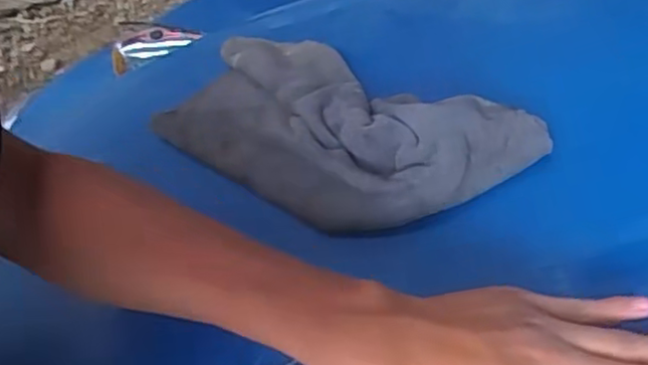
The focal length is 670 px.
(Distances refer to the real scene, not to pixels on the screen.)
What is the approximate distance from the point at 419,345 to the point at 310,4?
1.503 feet

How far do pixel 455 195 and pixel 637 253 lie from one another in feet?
0.367

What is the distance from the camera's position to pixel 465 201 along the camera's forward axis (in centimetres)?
42.0

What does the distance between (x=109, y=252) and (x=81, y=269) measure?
0.023m

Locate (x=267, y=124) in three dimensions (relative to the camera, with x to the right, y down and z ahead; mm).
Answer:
(-42, -44, 518)

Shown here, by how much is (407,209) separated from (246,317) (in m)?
0.128

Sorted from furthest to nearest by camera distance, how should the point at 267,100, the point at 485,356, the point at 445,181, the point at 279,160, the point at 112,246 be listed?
the point at 267,100 > the point at 279,160 > the point at 445,181 > the point at 112,246 > the point at 485,356

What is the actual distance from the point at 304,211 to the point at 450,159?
0.338 ft

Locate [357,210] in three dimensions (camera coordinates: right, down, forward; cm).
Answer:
(2.2, 1.8, 43.2)

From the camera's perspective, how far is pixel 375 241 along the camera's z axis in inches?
16.74

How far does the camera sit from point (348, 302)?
0.329 metres

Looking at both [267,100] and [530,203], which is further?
[267,100]

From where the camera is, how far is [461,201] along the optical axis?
16.52 inches

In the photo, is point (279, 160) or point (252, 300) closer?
point (252, 300)

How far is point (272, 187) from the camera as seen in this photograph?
46.9cm

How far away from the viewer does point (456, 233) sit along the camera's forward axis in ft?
1.347

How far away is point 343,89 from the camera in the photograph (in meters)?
0.503

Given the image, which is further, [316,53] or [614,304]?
[316,53]

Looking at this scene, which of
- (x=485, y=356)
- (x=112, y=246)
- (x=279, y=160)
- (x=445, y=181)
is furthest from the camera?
(x=279, y=160)

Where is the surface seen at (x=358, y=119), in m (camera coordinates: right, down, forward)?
(0.024, -0.043, 0.459)

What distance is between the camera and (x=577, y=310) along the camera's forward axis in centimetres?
33.4

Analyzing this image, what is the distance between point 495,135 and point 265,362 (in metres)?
0.200

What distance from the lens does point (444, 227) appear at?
0.415 m
